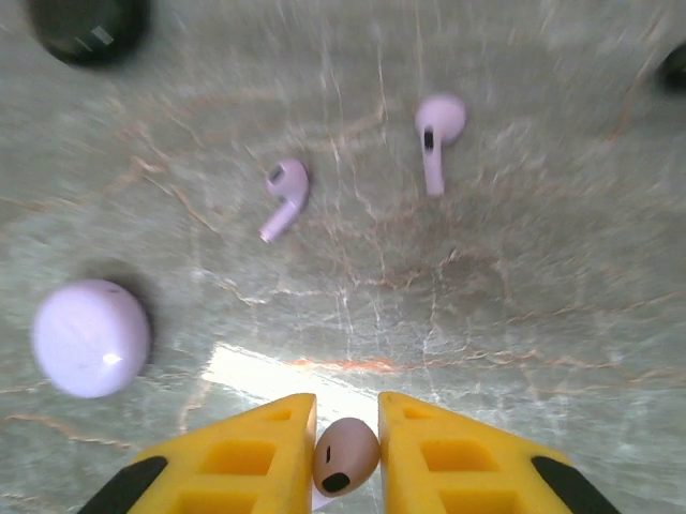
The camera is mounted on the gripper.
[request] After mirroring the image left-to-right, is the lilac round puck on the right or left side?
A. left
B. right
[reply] B
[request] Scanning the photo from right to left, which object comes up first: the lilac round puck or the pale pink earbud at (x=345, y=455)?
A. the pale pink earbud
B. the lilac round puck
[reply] A
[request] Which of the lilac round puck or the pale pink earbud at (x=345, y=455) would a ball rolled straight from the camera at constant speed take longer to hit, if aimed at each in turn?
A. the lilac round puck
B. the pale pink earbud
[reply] A
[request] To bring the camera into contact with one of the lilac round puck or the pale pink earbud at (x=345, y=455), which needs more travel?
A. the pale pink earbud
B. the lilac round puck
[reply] B
